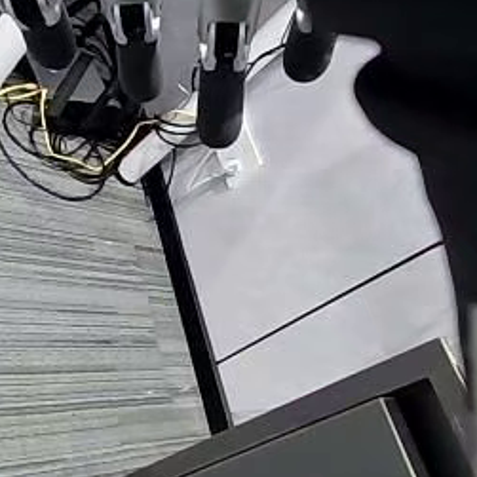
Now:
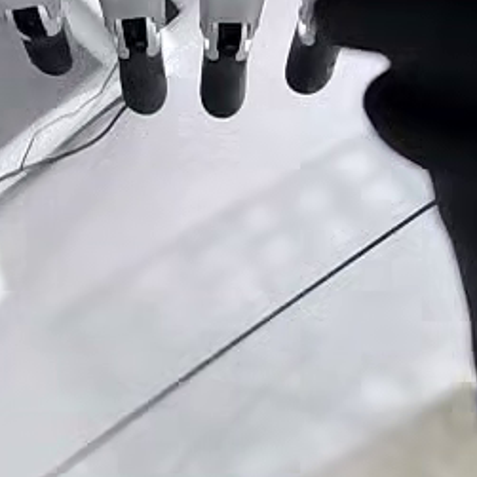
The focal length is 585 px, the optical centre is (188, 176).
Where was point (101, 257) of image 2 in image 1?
[349, 132]
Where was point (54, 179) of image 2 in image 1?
hidden
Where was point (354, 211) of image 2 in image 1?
out of view
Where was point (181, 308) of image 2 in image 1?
hidden
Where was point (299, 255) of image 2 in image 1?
out of view
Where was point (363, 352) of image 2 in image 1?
out of view
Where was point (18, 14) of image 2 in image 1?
on the gripper
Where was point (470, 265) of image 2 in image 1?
on the gripper
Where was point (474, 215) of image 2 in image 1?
on the gripper
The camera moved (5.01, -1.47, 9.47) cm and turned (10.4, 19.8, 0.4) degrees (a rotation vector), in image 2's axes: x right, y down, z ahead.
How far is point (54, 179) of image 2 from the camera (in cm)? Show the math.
Same point in image 1: hidden, so can't triangulate
Estimated depth ≈ 91.5 cm
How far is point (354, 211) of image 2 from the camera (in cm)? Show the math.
Same point in image 1: out of view, so can't triangulate
Estimated depth ≈ 69.9 cm
